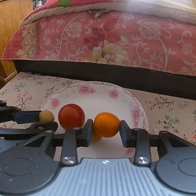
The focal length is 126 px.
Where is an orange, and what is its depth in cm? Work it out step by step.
Position in the image: (106, 124)
Edge pixels: (103, 137), (109, 112)
Span in pixels = √((109 − 103)² + (137 − 112)²) = 26 px
Actual span ≈ 2.8 cm
Depth = focal length × actual span ÷ span in pixels = 126 × 2.8 ÷ 26 = 13.6 cm
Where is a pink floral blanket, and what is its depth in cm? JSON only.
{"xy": [121, 35], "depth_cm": 22.4}
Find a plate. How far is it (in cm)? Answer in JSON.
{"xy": [98, 98], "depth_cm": 23.7}
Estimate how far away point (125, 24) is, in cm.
21.3
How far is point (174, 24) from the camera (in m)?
0.180
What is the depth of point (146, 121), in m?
0.164
